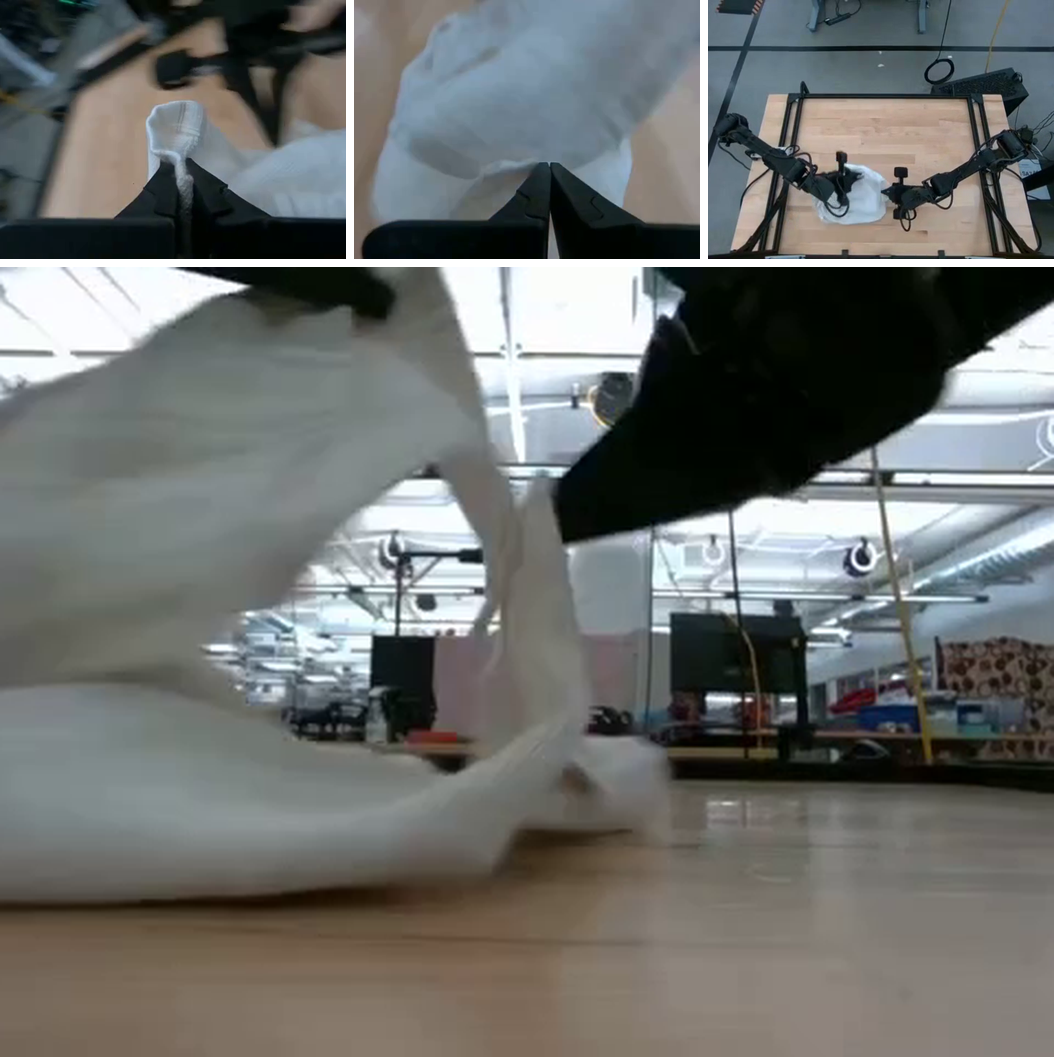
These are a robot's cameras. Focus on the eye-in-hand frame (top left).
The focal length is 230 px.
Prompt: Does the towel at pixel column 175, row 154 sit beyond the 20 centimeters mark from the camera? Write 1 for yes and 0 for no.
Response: 0

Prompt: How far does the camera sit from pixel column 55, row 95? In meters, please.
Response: 3.291 meters

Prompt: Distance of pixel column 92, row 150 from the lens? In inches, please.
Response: 21.0 inches

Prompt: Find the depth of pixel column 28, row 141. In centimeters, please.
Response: 292.0 centimeters

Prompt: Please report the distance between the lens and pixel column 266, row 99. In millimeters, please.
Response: 200 millimeters

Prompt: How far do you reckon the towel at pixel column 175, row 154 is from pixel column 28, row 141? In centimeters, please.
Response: 338.5 centimeters

